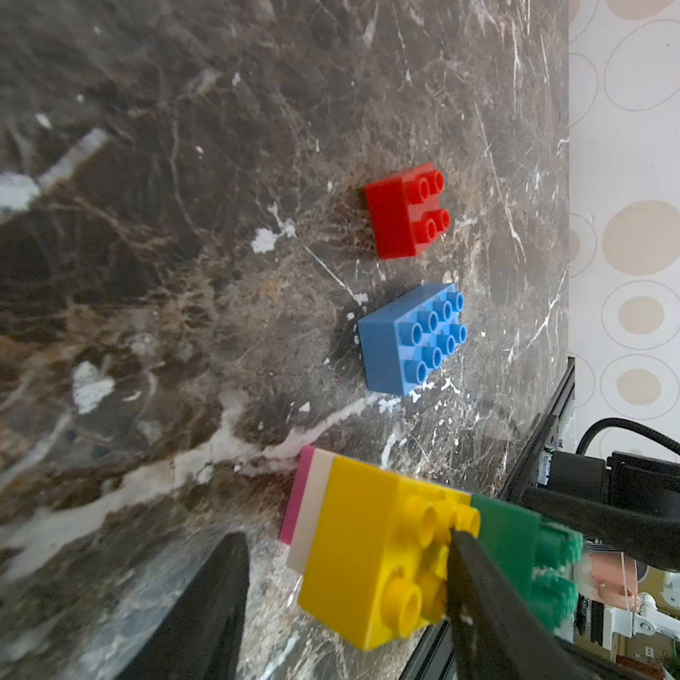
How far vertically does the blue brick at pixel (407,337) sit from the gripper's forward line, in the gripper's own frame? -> up 0.017 meters
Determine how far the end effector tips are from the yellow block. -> 0.015 meters
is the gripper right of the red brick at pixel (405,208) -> nope
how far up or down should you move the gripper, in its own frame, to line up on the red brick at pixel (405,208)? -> up 0.060 meters
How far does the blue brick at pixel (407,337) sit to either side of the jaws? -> right 0.026 meters
